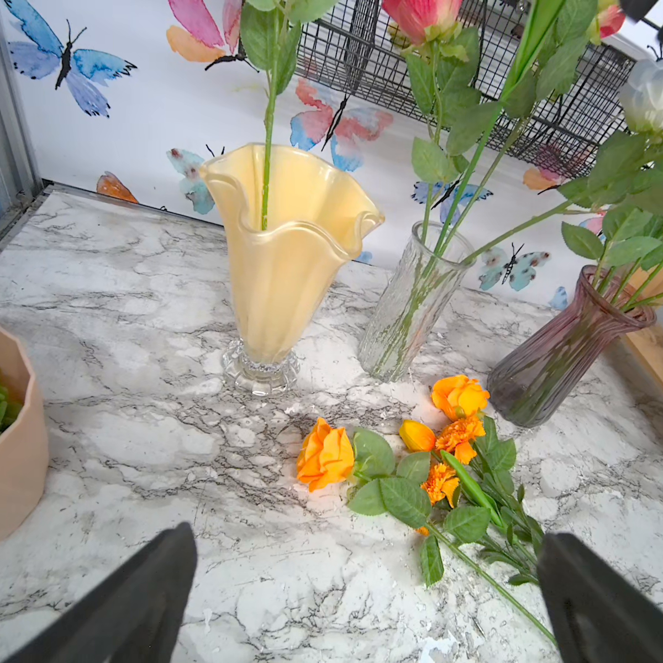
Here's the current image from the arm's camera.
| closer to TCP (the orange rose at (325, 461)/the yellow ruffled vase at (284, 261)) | yellow ruffled vase |
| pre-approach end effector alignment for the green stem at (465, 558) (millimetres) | 101 right, 266 down |
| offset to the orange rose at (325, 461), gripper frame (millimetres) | 38 left, 172 down, 206 forward |
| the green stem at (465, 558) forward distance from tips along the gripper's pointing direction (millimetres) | 178 |
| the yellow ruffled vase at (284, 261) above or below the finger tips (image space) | above |
